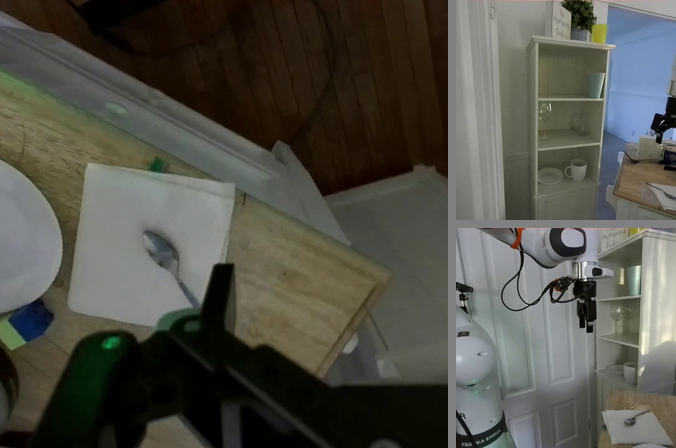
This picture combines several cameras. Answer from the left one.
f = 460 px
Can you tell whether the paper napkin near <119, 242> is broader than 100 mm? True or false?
True.
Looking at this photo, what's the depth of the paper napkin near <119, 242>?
469 mm.
